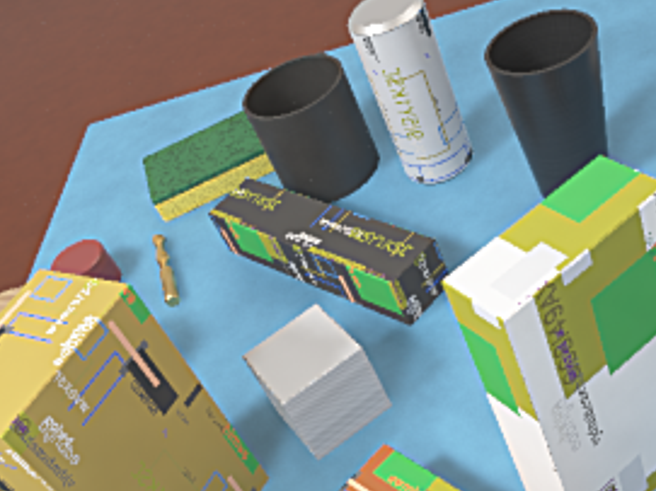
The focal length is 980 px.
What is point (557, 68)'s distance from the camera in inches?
22.94

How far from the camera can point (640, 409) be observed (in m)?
0.43

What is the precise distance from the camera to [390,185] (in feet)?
2.47

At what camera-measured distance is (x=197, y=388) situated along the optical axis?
0.52 meters

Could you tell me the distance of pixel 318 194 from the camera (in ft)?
2.49

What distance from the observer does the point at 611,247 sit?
37.8 centimetres

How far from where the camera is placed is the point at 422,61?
0.67m

